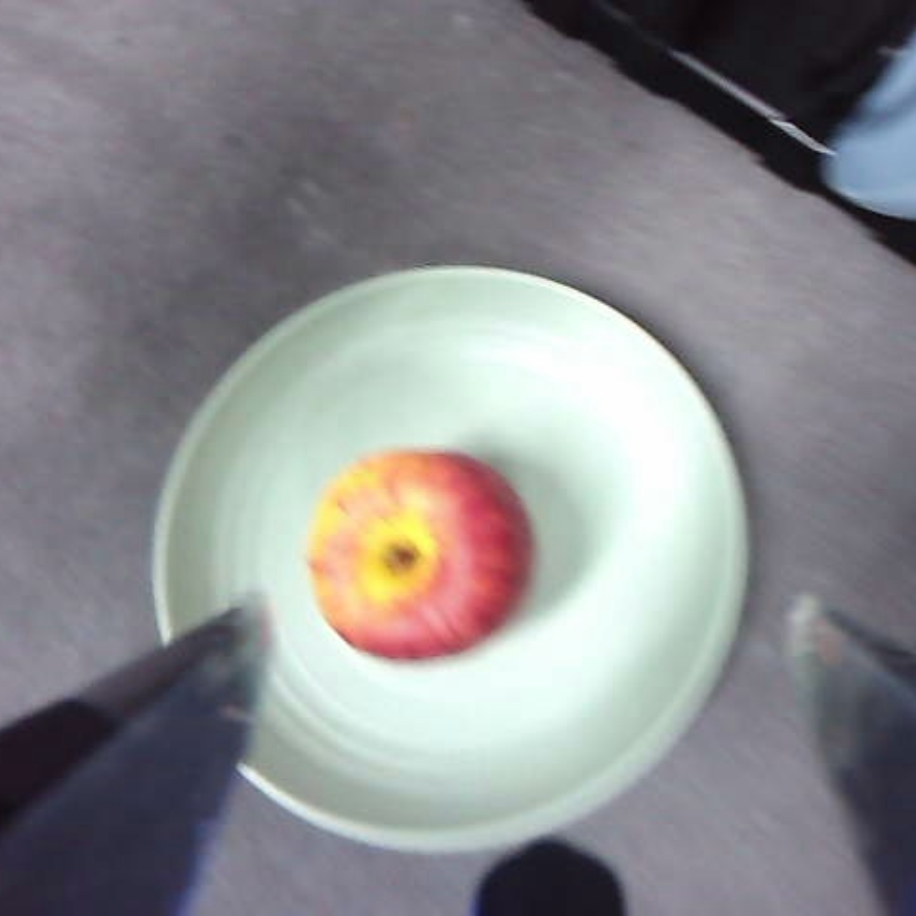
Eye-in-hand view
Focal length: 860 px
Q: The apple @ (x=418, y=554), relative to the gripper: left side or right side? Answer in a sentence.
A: In the photo, the apple @ (x=418, y=554) is found to the left of the gripper.
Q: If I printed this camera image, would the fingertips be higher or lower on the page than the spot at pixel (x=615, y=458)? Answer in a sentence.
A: In the camera image, the fingertips appear lower than the spot at pixel (x=615, y=458).
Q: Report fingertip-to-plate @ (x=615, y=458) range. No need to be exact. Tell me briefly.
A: Measured from the fingertips, the plate @ (x=615, y=458) is 18 cm away.
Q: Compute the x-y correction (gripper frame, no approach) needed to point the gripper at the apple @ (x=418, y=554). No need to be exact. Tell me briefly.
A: It's 3 cm to the left and 4 cm down.
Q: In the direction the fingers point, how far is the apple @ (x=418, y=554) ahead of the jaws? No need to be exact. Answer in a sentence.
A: In the gripper's forward direction, the gap from the tips to the apple @ (x=418, y=554) measures 10 cm.
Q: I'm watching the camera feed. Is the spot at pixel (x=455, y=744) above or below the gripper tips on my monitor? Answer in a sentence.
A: In the camera image, the spot at pixel (x=455, y=744) is below the gripper tips.
